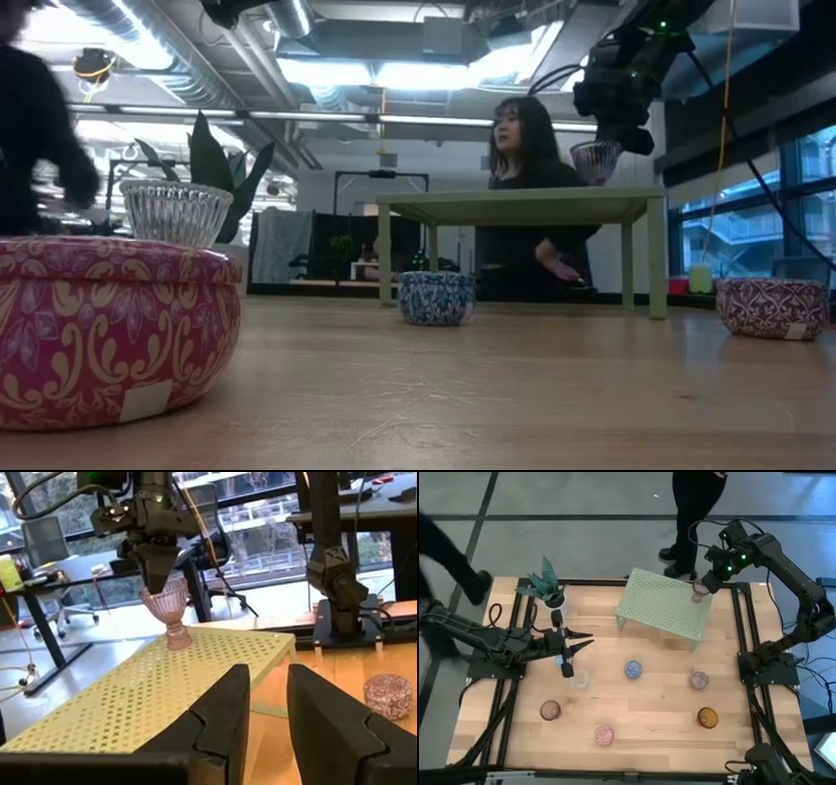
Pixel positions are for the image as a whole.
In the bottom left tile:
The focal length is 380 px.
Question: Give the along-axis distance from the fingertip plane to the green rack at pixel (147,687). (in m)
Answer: ~0.31 m

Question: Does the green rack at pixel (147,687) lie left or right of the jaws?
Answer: left

